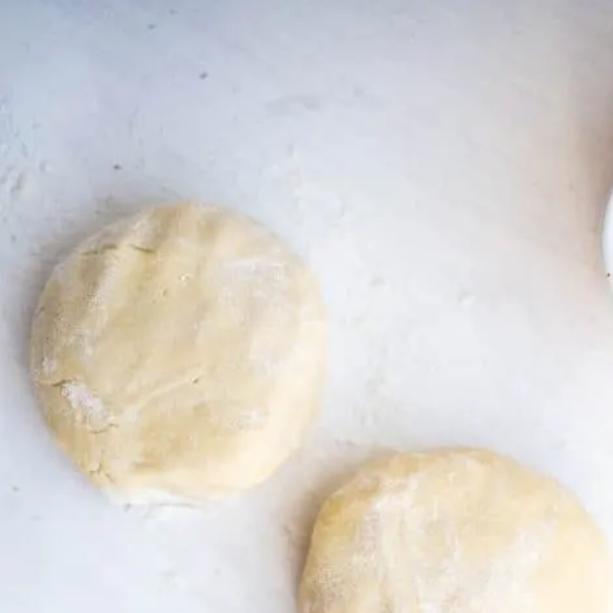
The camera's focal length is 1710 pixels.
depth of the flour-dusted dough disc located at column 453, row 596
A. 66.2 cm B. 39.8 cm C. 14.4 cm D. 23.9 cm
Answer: A
